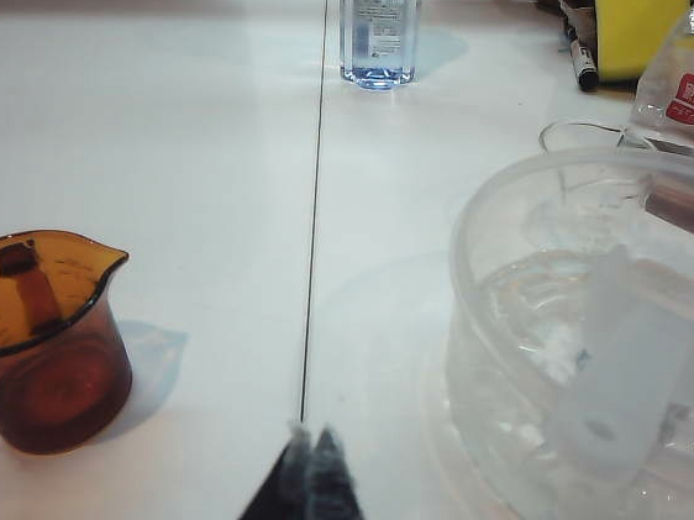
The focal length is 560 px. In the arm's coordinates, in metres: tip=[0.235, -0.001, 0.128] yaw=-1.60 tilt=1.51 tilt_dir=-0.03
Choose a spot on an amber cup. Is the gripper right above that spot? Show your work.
Amber cup: at (41, 341)
Where the gripper would land: below the picture
Offset right in the picture ≈ -0.089 m
Offset up in the picture ≈ 0.057 m
Picture right, in the arm's axes = (cos(yaw), sin(yaw)) = (cos(-1.60), sin(-1.60)) = (-0.029, -1.000)
Picture up, in the arm's axes = (-sin(yaw), cos(yaw)) = (1.000, -0.029)
Move = offset right · picture right + offset up · picture up = -0.089 · (-0.029, -1.000) + 0.057 · (1.000, -0.029) = (0.060, 0.087) m
Target = tip + move = (0.235, -0.001) + (0.060, 0.087) = (0.295, 0.086) m
Length of the move = √(0.060² + 0.087²) = 0.106 m
Lined up (within 0.02 m)? 0.106 ≥ 0.02, so no
